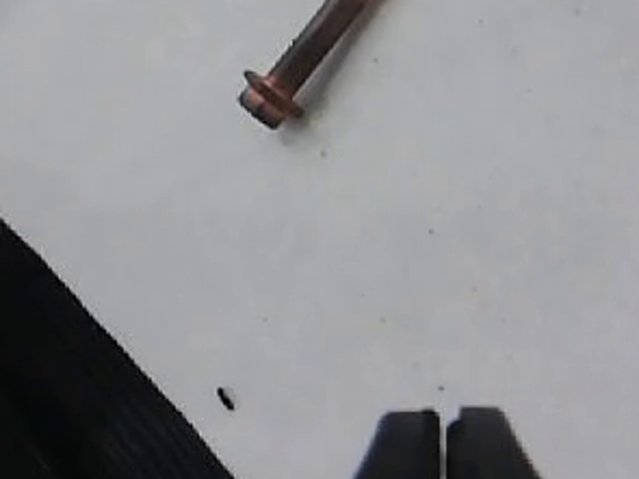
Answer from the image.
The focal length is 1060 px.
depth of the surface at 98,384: 33.6cm.
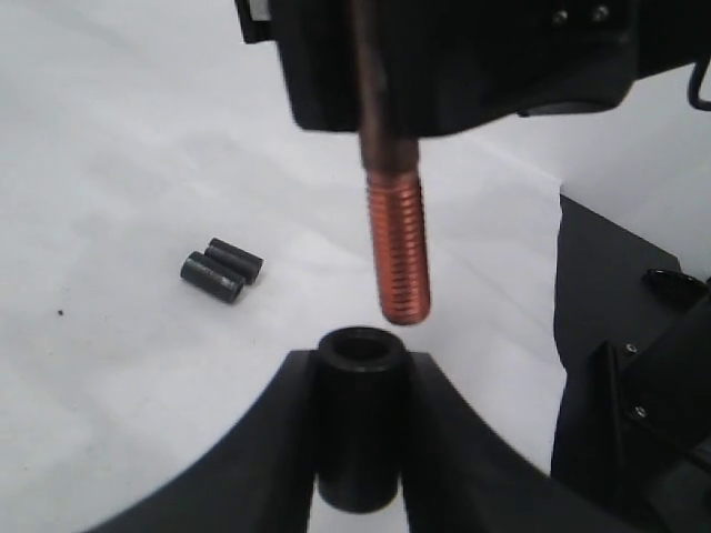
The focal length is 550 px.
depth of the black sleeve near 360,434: 10.5cm.
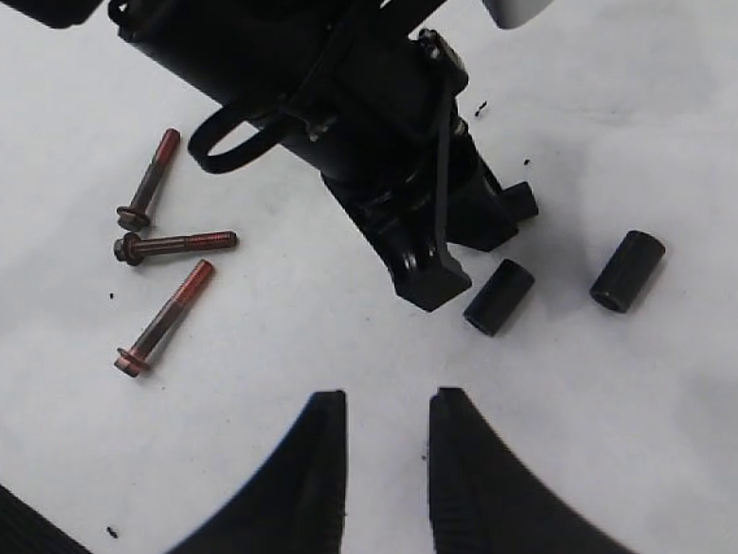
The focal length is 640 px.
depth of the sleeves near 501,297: 29.2cm.
